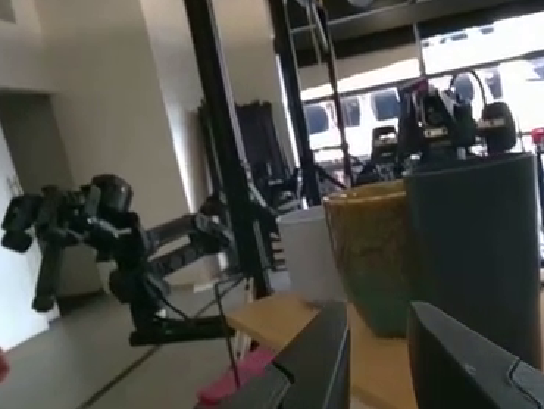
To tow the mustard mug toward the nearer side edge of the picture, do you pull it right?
yes

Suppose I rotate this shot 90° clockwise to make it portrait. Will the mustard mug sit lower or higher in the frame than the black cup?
higher

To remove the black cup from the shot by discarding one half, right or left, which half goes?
right

